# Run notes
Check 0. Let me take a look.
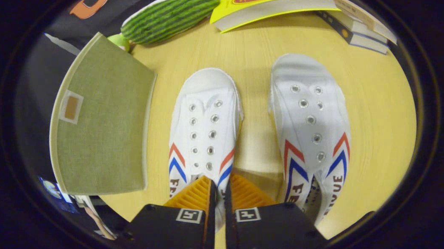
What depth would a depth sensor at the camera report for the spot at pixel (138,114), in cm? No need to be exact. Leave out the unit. 20
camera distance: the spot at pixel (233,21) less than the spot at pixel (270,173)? No
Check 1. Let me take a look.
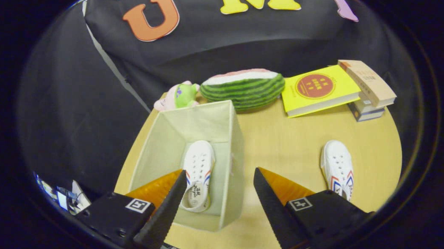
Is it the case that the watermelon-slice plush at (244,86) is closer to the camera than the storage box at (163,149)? No
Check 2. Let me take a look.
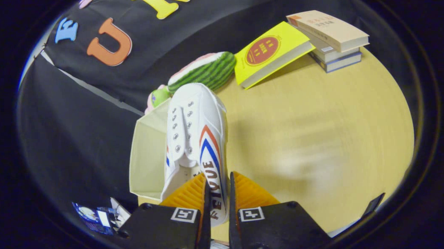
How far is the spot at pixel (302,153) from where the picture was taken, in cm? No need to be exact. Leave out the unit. 15
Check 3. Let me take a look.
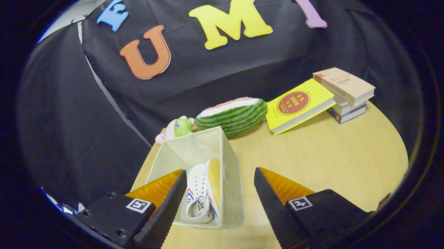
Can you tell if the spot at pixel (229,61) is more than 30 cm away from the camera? Yes
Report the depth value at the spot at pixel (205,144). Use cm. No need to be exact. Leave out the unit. 32
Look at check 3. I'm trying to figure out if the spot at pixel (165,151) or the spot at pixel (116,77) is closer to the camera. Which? spot at pixel (165,151)
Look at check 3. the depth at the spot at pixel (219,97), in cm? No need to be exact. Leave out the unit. 72
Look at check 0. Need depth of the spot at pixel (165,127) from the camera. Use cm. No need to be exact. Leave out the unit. 20
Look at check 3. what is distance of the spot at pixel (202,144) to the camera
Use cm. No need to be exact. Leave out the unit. 33
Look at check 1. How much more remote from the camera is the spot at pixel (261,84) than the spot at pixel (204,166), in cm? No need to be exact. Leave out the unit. 7
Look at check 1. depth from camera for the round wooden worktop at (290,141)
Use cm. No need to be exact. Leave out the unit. 34
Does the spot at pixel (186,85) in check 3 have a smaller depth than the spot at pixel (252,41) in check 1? No
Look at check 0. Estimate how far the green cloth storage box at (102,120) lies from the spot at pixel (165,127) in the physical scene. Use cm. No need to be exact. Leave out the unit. 10
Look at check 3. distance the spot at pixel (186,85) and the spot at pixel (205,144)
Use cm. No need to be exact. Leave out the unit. 48
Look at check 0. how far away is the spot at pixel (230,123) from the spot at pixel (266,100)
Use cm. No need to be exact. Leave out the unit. 6
